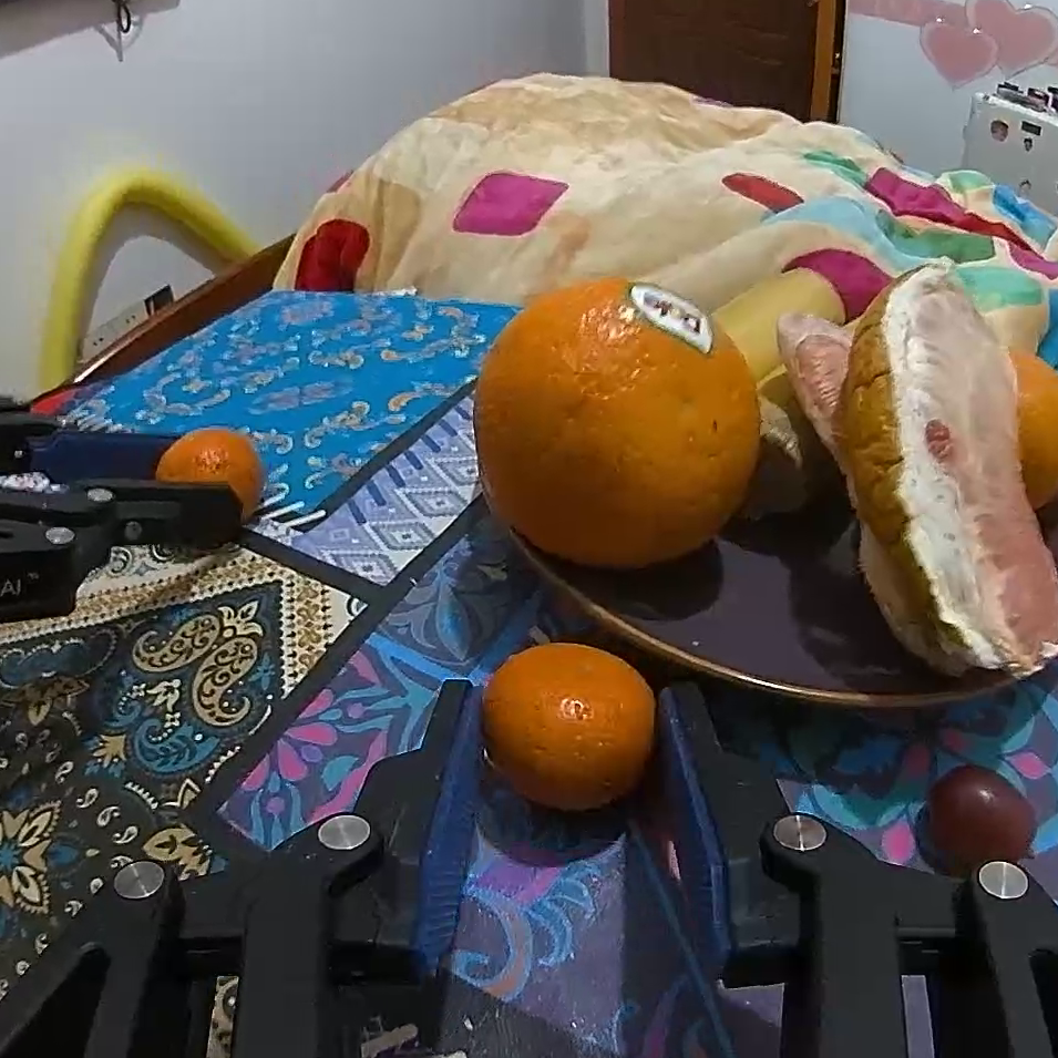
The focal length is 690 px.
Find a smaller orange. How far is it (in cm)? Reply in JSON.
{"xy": [567, 711], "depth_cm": 11.5}
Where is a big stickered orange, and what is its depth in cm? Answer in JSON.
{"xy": [616, 421], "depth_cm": 13.0}
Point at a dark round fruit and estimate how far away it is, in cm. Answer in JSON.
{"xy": [979, 821], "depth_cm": 11.2}
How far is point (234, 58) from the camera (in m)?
1.034
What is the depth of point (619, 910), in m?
0.115
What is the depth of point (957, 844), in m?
0.114
